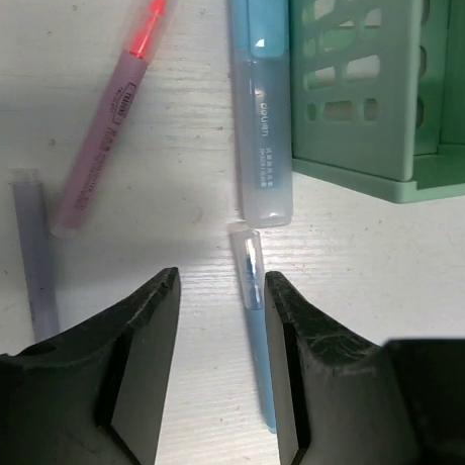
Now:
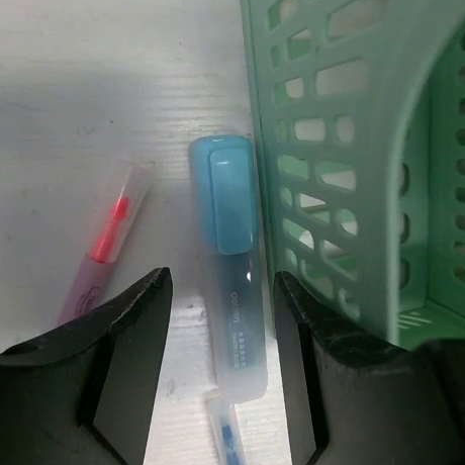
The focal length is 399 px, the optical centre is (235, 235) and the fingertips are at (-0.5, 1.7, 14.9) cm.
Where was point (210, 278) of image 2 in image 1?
[240, 86]
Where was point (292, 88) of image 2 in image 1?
out of view
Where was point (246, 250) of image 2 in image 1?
[278, 55]
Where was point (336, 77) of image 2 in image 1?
out of view
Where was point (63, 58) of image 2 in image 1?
out of view
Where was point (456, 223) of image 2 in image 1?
out of view
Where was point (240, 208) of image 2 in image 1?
[273, 8]
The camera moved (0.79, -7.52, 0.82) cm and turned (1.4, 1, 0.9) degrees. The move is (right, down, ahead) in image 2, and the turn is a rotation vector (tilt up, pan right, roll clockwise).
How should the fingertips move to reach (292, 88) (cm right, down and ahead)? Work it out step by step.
Match in image 1: out of view, so can't triangulate
Depth ≈ 13.5 cm
Right of the camera = (x - centre x) · depth / focal length = (292 - 235) · 13.5 / 399 = 1.9 cm
Down from the camera = (y - centre y) · depth / focal length = (88 - 235) · 13.5 / 399 = -5.0 cm
Offset = (right, down, depth) - fingertips = (1.9, -5.0, 13.5) - (-0.5, 1.7, 14.9) = (2.4, -6.7, -1.4) cm
If I closed now, would that point be between the fingertips? no
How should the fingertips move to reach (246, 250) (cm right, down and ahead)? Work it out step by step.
Match in image 1: (278, 55)
Lens distortion: small
Without the rotation = (278, 55) rotated by (-1.4, -1, -0.9) degrees = (268, 66)
Disparity in y = 66 - 250 = -184 px
Pixels from centre = 66 - 235 = -169 px
Depth = (focal length · move down - pixels from centre · move ahead) / disparity = (399 · (-7.52) - (-169) · 0.82) / (-184) = (-3000.48 - (-138.58)) / (-184) = -2861.9 / (-184) = 15.6 cm
Right of the camera = (x - centre x) · depth / focal length = (246 - 235) · 15.6 / 399 = 0.4 cm
Down from the camera = (y - centre y) · depth / focal length = (250 - 235) · 15.6 / 399 = 0.6 cm
Offset = (right, down, depth) - fingertips = (0.4, 0.6, 15.6) - (-0.5, 1.7, 14.9) = (0.9, -1.1, 0.7) cm
If I closed now, would that point be between the fingertips? maybe
